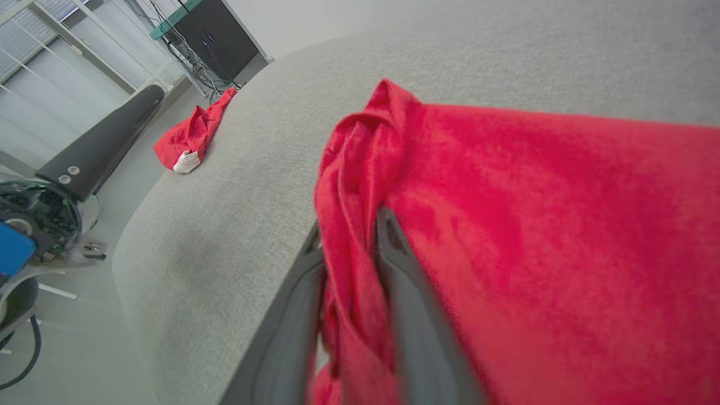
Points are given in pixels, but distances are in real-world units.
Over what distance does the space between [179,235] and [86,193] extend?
0.103m

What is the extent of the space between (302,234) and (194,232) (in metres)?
0.126

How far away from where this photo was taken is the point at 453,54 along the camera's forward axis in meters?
0.229

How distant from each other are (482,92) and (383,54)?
137 millimetres

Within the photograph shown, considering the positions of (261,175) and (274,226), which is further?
(261,175)

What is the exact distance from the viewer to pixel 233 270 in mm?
196

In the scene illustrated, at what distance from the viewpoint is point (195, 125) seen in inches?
15.02

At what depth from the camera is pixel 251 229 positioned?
20.8 cm

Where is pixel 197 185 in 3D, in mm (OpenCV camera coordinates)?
(-171, -14, 289)

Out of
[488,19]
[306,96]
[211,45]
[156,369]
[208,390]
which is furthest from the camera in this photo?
[211,45]

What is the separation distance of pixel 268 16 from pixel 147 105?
2.796 ft

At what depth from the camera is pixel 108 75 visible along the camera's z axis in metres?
2.439

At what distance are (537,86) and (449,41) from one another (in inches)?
4.28

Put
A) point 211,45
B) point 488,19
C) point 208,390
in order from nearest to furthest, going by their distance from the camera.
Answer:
point 208,390, point 488,19, point 211,45

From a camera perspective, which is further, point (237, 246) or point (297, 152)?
point (297, 152)

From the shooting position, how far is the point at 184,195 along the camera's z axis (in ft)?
0.955

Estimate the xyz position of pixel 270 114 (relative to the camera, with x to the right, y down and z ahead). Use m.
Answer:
(-0.099, -0.095, 0.309)

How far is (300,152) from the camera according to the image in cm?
23.6

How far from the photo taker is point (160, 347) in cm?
19.3

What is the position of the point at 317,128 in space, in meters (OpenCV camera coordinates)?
(-0.037, -0.062, 0.245)

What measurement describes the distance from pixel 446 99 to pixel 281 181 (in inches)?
5.52

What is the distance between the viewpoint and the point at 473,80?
0.640 feet

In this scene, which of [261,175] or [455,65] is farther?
[261,175]
